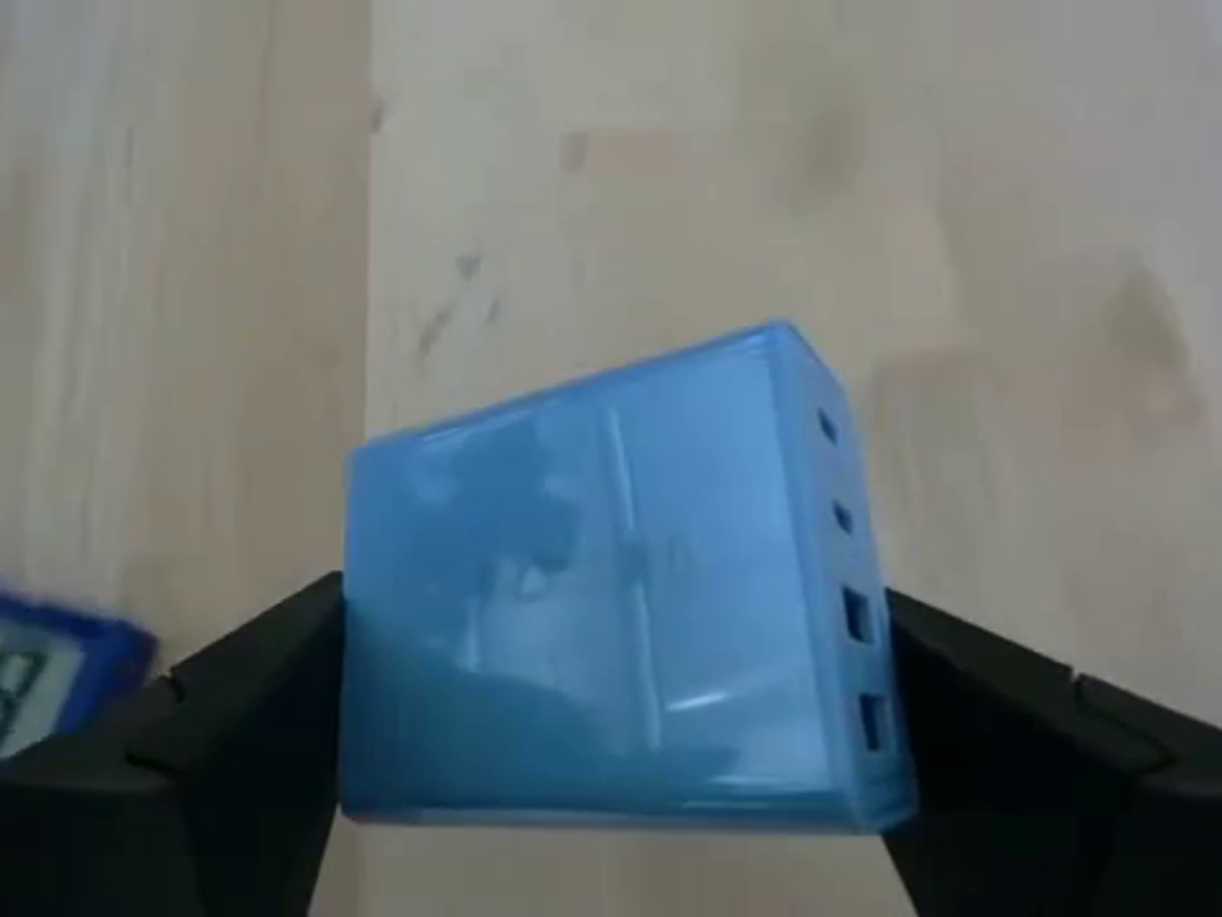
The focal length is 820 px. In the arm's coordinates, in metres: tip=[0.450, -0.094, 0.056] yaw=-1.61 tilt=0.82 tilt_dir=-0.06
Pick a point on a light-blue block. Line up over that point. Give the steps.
Light-blue block: pixel (607, 599)
Where the gripper would land: (588, 603)
Gap right in the image ~ -0.002 m
Gap up in the image ~ -0.008 m
Image right, in the arm's axes = (cos(yaw), sin(yaw)) = (cos(-1.61), sin(-1.61)) = (-0.039, -0.999)
Image up, in the arm's axes = (-sin(yaw), cos(yaw)) = (0.999, -0.039)
Move = gap right * image right + gap up * image up = -0.002 * (-0.039, -0.999) + (-0.008) * (0.999, -0.039) = (-0.008, 0.002) m
Goal = tip + move = (0.450, -0.094) + (-0.008, 0.002) = (0.442, -0.092) m
Distance to move = sqrt((-0.008)**2 + 0.002**2) = 0.008 m
Lined up before the move (within 0.02 m)? 0.008 < 0.02, so yes
